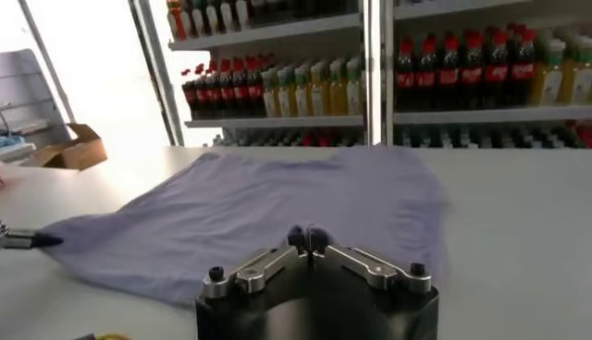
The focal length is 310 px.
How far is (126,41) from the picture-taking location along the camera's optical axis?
2.20 meters

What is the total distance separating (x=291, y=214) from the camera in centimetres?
49.5

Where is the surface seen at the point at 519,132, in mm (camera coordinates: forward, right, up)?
(1174, 849, 159)

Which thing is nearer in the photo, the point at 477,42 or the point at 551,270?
the point at 551,270

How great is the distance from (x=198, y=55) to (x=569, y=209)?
1.89 metres

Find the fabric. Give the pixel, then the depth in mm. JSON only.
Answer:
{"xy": [269, 203], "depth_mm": 538}

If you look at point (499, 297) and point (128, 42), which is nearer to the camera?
point (499, 297)

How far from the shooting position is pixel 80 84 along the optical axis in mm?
2552

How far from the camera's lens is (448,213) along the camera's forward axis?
17.47 inches

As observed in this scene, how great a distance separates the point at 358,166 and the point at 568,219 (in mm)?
328

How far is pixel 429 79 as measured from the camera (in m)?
1.07

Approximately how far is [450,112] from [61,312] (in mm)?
1139

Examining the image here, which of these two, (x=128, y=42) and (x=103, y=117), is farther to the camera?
(x=103, y=117)

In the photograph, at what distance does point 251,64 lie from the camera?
131.5 cm

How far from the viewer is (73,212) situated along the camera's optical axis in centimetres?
61.6

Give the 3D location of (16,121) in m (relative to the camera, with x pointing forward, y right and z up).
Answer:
(2.650, -2.462, 0.454)

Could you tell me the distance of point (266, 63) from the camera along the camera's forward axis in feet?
4.55

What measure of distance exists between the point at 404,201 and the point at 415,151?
198 mm
